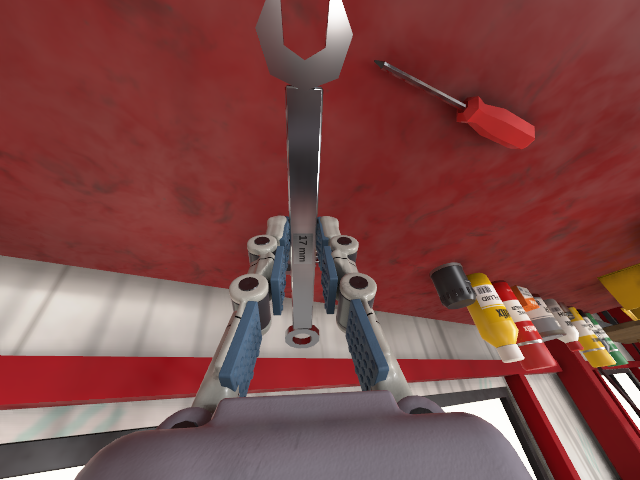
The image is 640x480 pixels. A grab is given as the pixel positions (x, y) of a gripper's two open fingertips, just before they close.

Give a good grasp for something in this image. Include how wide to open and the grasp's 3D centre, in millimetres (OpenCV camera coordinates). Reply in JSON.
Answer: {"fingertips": [[442, 124], [479, 77]], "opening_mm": 46, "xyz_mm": [137, -135, 235]}

